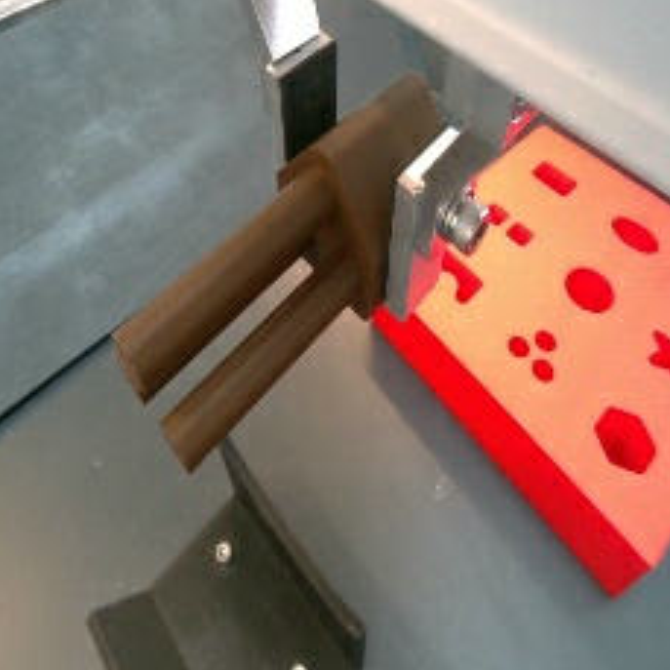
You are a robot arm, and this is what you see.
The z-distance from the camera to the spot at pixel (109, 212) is 39.6 centimeters.
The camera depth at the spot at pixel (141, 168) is 40.8 centimeters.
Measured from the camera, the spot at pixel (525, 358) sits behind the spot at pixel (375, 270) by 18.5 centimeters.
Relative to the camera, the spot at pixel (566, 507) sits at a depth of 28.9 centimeters.
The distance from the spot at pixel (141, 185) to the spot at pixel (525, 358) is 33.9 centimeters.
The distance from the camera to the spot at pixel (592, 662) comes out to 27.3 centimeters.
